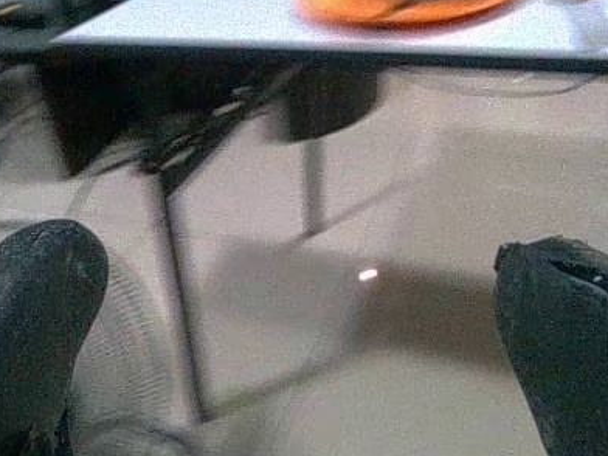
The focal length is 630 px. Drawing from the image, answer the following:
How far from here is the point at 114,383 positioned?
0.833m

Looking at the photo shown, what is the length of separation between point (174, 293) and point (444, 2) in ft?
1.620

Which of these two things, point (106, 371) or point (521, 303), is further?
point (106, 371)

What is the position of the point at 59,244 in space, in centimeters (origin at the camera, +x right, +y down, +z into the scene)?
(-3.3, 0.2, 8.3)

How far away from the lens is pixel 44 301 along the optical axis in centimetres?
7.4

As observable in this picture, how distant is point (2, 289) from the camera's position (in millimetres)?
70

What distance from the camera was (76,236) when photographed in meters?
0.089

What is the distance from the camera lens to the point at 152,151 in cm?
75.8

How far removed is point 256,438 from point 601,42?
0.774m

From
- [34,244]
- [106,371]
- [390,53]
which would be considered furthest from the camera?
[106,371]

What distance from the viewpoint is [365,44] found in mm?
537

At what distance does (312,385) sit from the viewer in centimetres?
110.8

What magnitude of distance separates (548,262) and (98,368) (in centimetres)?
80.0

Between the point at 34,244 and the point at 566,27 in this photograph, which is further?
the point at 566,27

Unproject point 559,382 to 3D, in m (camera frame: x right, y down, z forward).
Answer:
(0.033, 0.020, 0.086)

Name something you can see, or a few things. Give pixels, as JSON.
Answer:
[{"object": "tiled floor", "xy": [441, 348]}]

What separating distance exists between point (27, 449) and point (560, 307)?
66 mm

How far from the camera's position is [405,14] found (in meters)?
0.581
